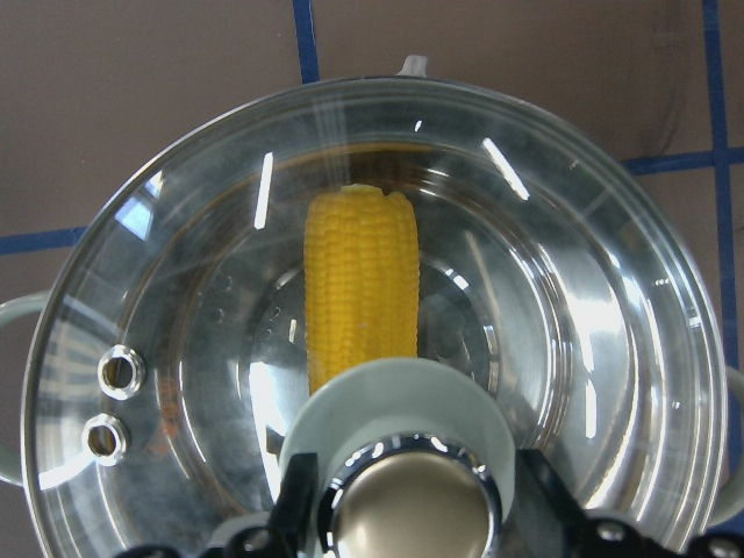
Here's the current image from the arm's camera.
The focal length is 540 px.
The in-plane displacement between the gripper axis and the corn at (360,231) amounts to 1.8 cm to the left and 7.2 cm up.
The in-plane displacement between the gripper axis and the lid amounts to 7.2 cm to the right and 4.3 cm up.
For the fingertips to be even with the corn, the arm must advance 6.6 cm.
